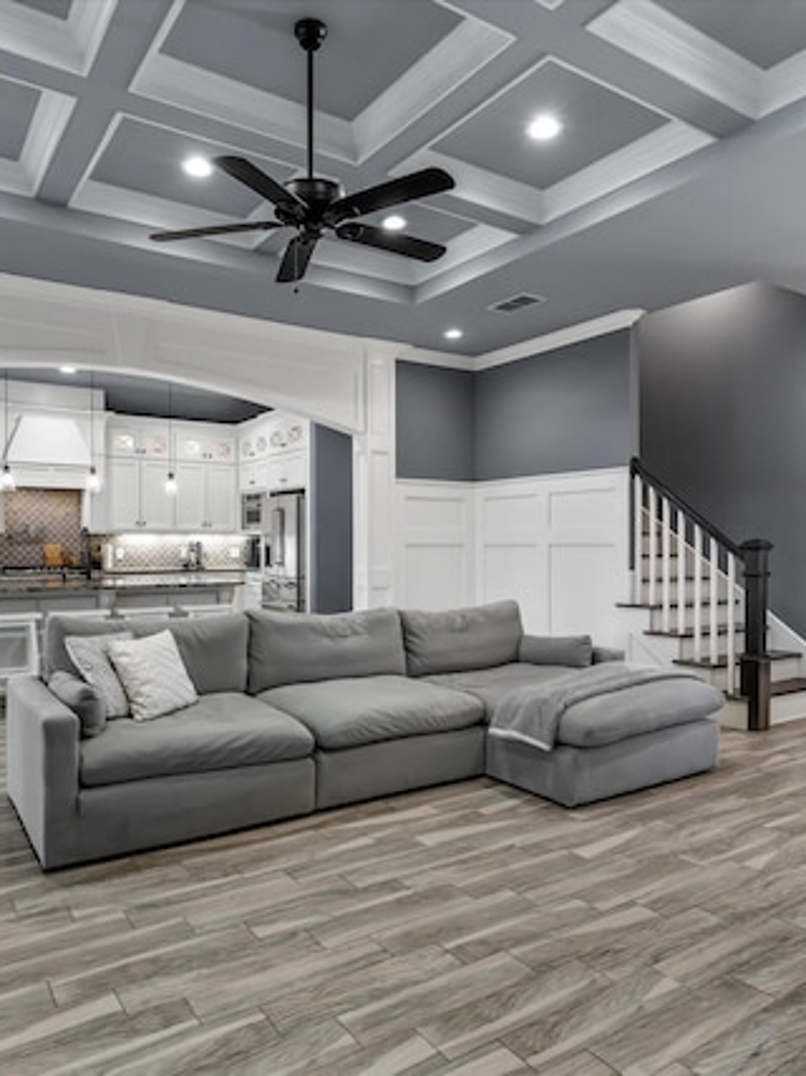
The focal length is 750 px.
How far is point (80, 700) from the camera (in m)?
3.100
